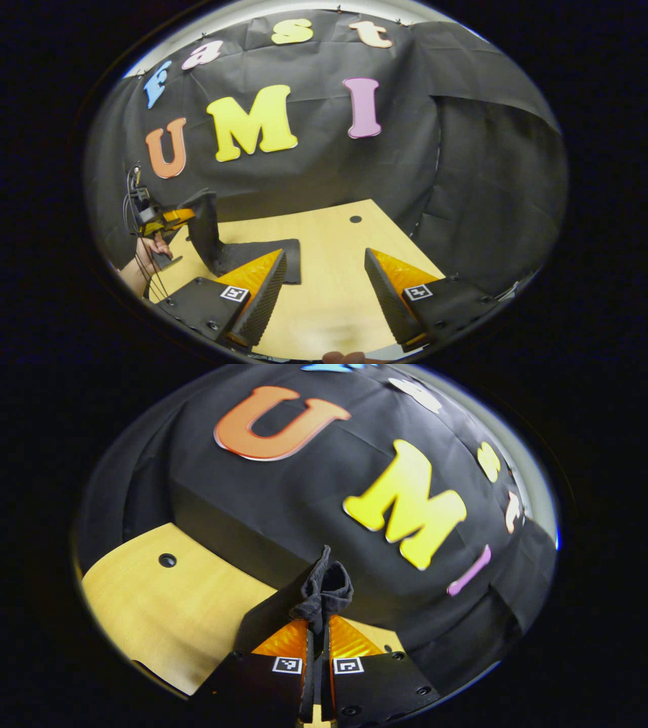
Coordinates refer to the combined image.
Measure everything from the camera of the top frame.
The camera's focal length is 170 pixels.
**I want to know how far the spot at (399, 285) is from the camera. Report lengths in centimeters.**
7.8 cm.

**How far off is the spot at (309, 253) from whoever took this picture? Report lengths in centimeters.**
52.8 cm.

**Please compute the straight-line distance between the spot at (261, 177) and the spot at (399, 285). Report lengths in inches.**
26.7 in.

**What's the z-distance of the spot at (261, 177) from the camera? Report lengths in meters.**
0.666 m.

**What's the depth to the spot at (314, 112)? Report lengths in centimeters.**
59.5 cm.

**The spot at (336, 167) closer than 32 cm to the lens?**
No.

